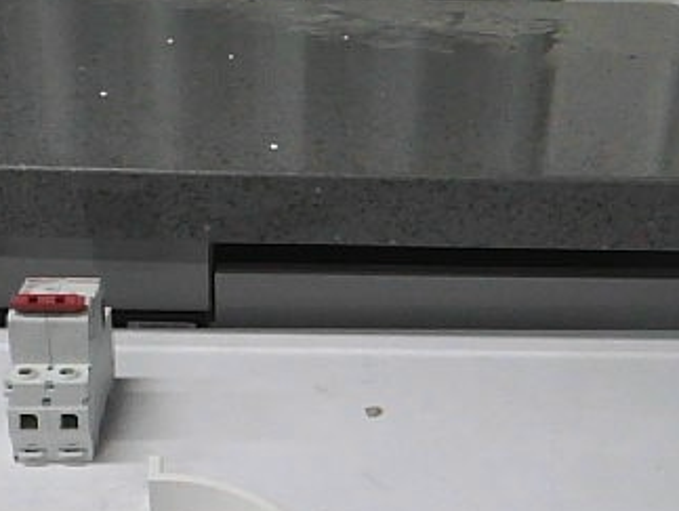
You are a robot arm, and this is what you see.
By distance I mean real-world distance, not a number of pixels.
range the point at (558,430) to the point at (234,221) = 19.6 cm
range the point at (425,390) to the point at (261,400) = 8.6 cm
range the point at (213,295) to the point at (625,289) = 23.6 cm
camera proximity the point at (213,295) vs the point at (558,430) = The point at (558,430)
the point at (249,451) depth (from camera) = 47.3 cm
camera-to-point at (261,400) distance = 51.6 cm
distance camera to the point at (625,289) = 60.0 cm
